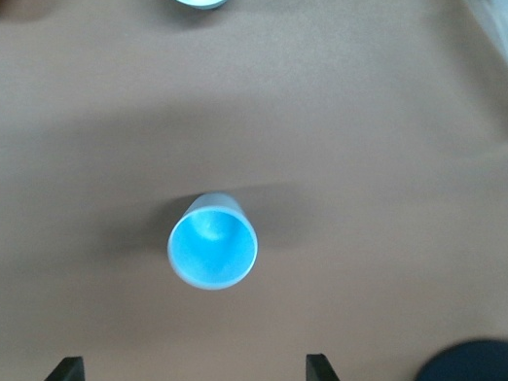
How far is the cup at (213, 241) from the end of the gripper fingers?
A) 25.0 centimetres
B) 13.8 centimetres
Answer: A
